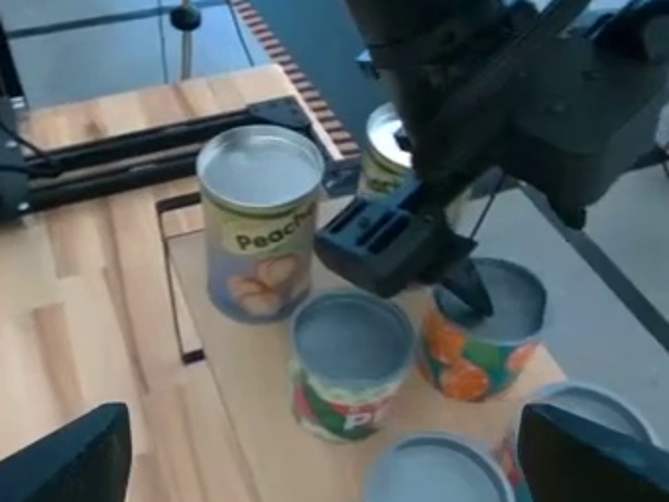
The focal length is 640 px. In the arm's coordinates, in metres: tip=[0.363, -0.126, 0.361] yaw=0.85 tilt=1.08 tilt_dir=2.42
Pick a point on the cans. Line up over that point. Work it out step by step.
Cans: pixel (351, 361)
Where the gripper would land: below the image
Error right in the image ≈ 0.028 m
Error up in the image ≈ 0.133 m
Image right, in the arm's axes = (cos(yaw), sin(yaw)) = (cos(0.85), sin(0.85)) = (0.660, 0.751)
Image up, in the arm's axes = (-sin(yaw), cos(yaw)) = (-0.751, 0.660)
Move = error right × image right + error up × image up = 0.028 × (0.660, 0.751) + 0.133 × (-0.751, 0.660) = (-0.081, 0.109) m
Goal = tip + move = (0.363, -0.126) + (-0.081, 0.109) = (0.282, -0.017) m
Length of the move = √((-0.081)² + 0.109²) = 0.136 m
Lined up before moving (within 0.02 m)? 0.136 ≥ 0.02, so no
